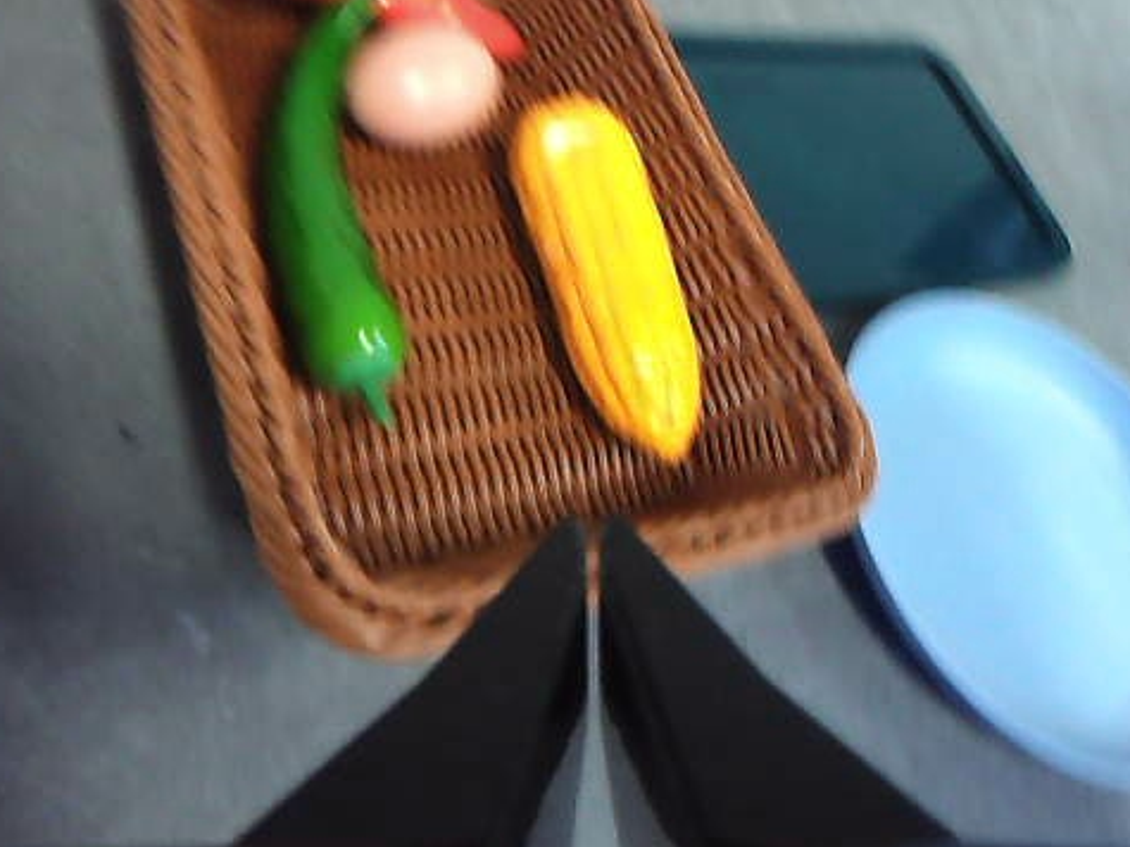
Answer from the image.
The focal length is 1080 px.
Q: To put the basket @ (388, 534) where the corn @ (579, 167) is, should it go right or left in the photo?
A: right
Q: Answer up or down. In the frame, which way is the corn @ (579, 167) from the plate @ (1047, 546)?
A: up
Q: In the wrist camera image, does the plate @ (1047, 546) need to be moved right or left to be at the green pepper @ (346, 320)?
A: left
